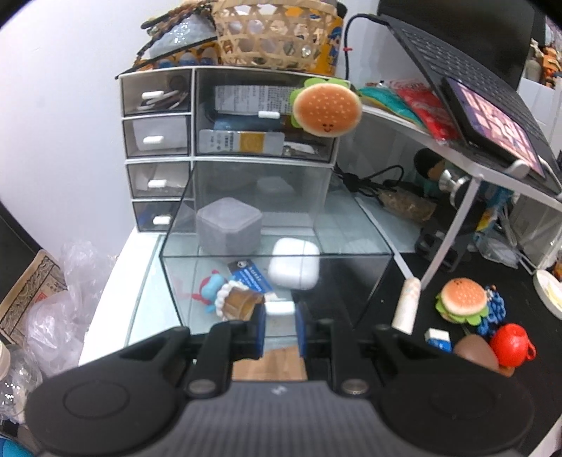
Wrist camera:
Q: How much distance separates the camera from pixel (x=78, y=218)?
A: 41 centimeters
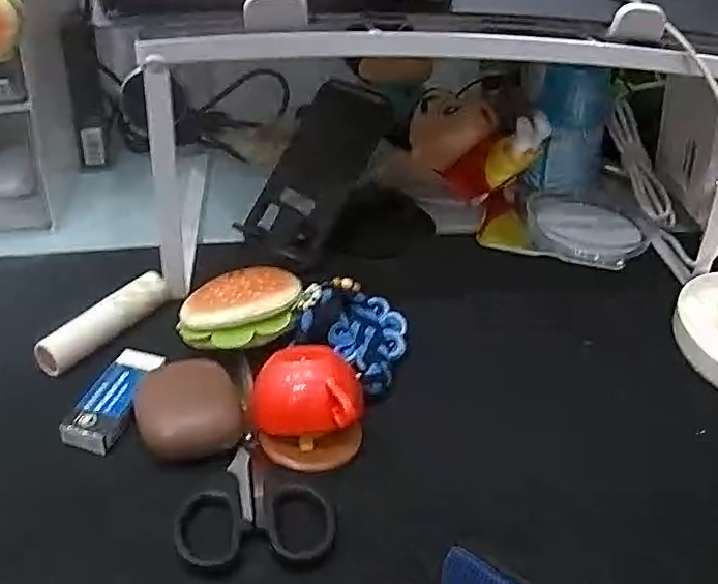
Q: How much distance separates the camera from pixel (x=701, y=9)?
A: 37 centimeters
